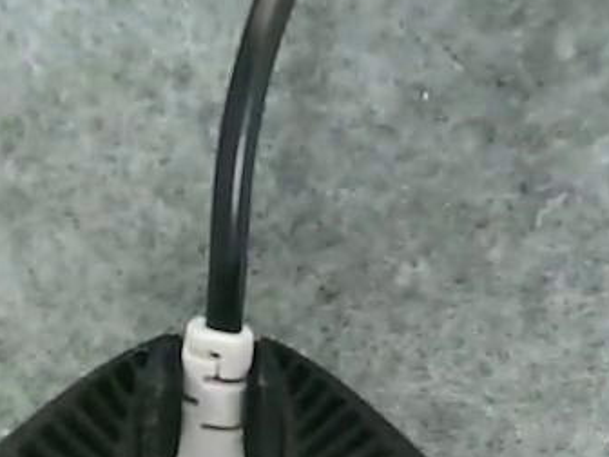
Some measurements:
| point (22,198) camera depth | 12.4 centimetres |
| point (220,8) ↔ point (589,396) distance | 9.2 centimetres |
| measured distance point (203,289) to point (372,51) | 4.6 centimetres |
| sensor-to-point (133,352) distance | 11.8 centimetres |
| depth of point (203,289) | 13.1 centimetres |
| closer to camera (point (220,8) vs point (589,396)) | Point (220,8) |
| depth reading for point (372,51) | 12.8 centimetres |
| point (189,236) distance from viewpoint | 12.9 centimetres |
